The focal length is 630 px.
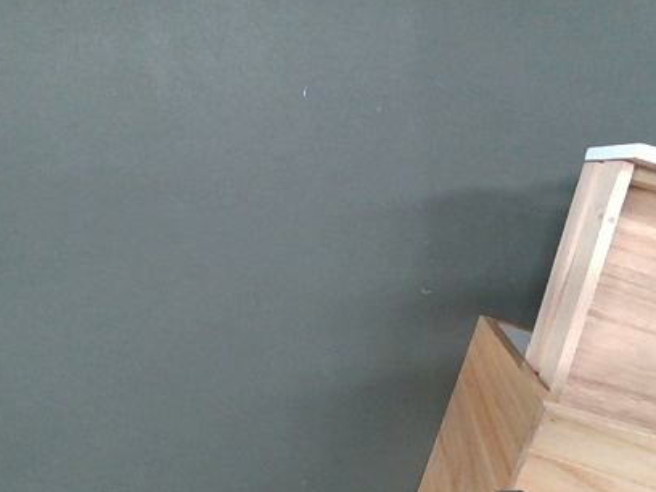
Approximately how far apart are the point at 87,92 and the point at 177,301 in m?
0.197

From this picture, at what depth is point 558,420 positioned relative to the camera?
36.3 centimetres

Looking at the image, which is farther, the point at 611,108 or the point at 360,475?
the point at 360,475

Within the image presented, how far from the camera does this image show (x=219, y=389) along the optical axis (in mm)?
597

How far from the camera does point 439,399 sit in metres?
0.587

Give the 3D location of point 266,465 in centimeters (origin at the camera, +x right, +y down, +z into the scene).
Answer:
(-6.2, 21.9, 60.8)

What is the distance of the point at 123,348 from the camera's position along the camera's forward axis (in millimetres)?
595

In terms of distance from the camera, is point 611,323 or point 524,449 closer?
point 524,449

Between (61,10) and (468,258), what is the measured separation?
40.7cm

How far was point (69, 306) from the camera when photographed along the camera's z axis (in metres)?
0.590

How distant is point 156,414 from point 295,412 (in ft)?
0.445

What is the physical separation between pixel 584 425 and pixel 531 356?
0.085m

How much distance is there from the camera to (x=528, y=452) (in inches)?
14.52

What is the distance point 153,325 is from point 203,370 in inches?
2.49

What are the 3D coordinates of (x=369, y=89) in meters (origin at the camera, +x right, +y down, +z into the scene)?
(0.036, -0.133, 0.544)

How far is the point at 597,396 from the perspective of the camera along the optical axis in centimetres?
45.3

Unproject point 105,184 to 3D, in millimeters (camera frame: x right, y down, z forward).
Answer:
(-198, -54, 570)

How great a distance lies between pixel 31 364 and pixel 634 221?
1.791 ft

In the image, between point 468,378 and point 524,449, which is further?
point 468,378

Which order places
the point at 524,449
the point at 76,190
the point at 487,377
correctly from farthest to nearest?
the point at 76,190, the point at 487,377, the point at 524,449

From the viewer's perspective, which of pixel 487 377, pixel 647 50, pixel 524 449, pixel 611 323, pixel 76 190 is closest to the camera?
pixel 524 449

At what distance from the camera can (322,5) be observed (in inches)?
21.08

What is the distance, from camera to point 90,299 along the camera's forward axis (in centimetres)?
58.8
